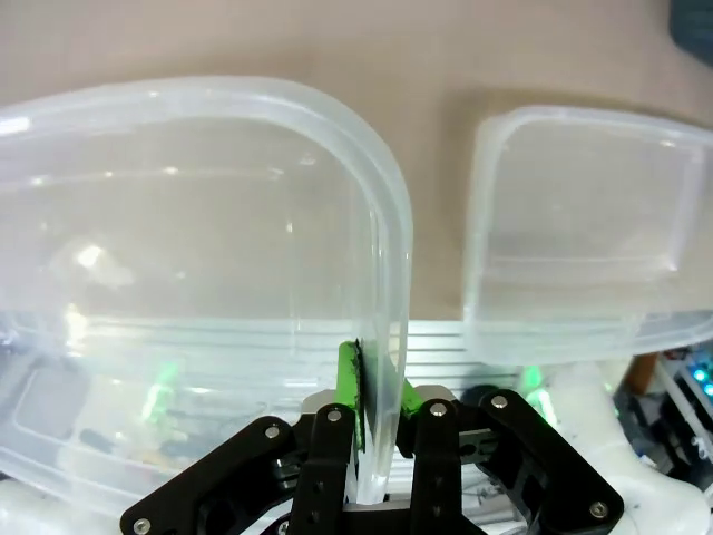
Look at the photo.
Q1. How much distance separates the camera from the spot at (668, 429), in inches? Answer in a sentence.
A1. The spot at (668, 429) has a depth from the camera of 73.2 in.

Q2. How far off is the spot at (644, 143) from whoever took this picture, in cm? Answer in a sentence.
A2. The z-distance from the camera to the spot at (644, 143) is 31.8 cm.

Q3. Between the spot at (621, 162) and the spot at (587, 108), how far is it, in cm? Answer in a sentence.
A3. The distance of the spot at (587, 108) from the spot at (621, 162) is about 6.8 cm.

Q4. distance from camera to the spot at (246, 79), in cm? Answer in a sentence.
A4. Looking through the camera, the spot at (246, 79) is about 29.6 cm away.

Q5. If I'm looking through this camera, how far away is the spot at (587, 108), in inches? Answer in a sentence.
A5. The spot at (587, 108) has a depth from the camera of 12.1 in.

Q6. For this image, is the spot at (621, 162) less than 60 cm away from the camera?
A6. yep

